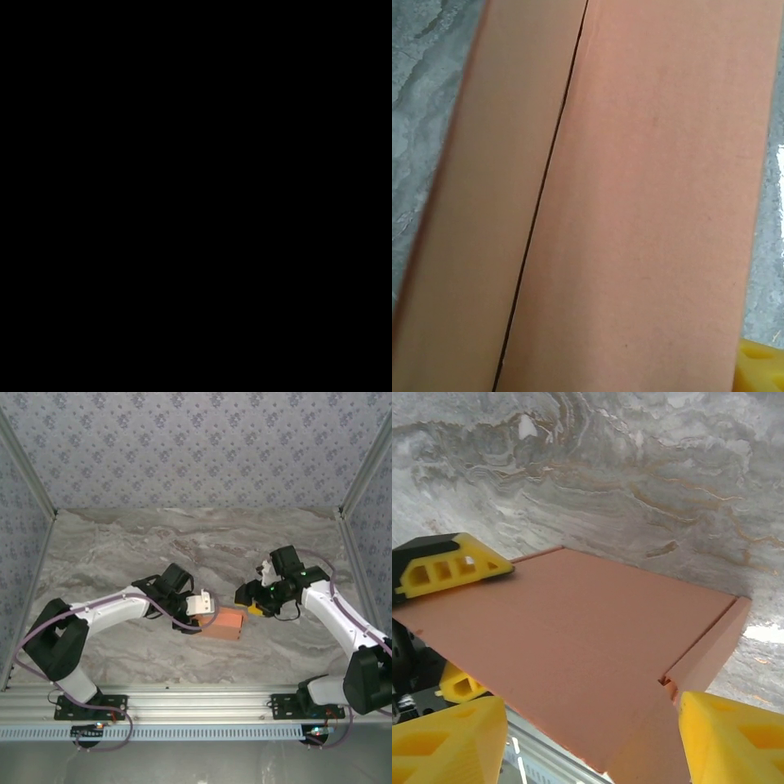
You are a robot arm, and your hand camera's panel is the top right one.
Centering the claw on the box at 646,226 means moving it 0.006 metres to the right and 0.042 metres up.
